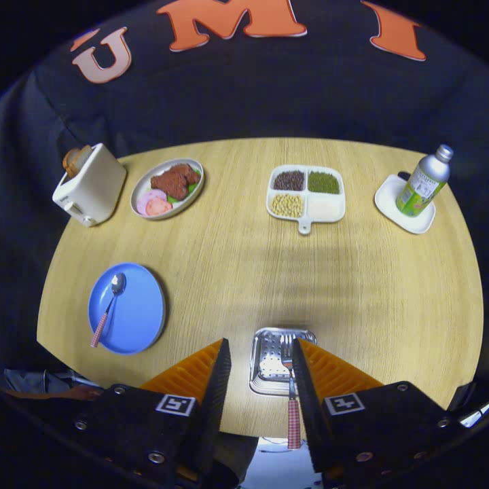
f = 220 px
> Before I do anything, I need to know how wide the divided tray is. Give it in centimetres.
It measures about 15.4 cm.
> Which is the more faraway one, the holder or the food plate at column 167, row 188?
The food plate, by depth.
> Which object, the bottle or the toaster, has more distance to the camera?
I think the toaster.
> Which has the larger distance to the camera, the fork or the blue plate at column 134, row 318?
Farther: the blue plate
